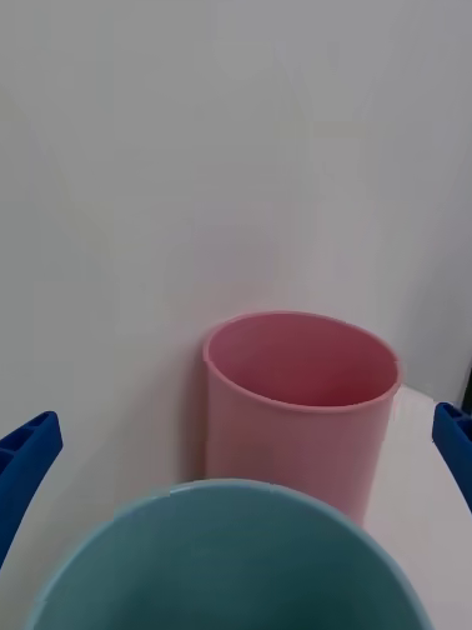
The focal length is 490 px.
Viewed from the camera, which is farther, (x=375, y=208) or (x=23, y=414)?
(x=375, y=208)

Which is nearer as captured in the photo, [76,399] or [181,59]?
[181,59]

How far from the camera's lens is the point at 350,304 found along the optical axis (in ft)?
2.113

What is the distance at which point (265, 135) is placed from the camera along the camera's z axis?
0.418 metres

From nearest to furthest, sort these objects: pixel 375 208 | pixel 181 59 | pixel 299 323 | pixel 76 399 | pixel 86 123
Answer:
pixel 86 123
pixel 181 59
pixel 76 399
pixel 299 323
pixel 375 208

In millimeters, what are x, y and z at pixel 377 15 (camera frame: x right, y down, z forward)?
(147, -310, 483)

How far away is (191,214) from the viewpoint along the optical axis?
38.5 cm

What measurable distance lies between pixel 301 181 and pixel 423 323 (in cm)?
51.9

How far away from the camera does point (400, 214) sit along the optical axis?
673 millimetres

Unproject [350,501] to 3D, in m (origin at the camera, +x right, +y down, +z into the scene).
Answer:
(0.095, 0.154, 0.412)

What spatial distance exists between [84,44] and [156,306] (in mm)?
190

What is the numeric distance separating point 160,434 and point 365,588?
23.5cm

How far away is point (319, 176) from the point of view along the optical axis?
498 millimetres

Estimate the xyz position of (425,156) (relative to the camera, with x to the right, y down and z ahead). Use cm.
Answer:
(27.0, -22.5, 67.7)

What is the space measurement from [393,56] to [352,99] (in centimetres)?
9.3

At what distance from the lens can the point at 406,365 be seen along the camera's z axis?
0.882m

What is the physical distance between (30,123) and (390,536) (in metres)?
0.515

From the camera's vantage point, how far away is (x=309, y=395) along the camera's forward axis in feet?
1.730

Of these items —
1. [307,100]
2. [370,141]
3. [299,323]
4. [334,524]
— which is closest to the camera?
[334,524]

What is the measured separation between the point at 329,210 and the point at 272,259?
0.102 m

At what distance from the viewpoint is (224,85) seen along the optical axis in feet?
1.197

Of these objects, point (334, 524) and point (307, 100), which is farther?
point (307, 100)

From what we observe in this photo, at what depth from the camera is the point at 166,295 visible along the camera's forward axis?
39.4 cm
